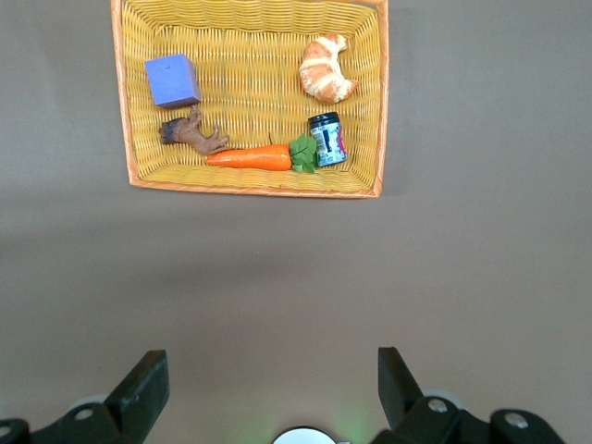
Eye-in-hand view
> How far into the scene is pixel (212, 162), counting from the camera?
59.3 centimeters
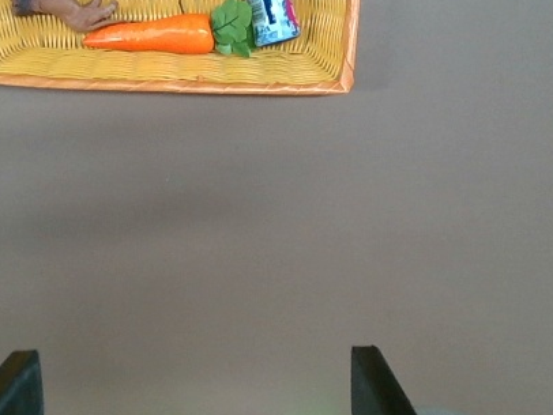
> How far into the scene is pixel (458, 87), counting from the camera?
59.6 centimeters
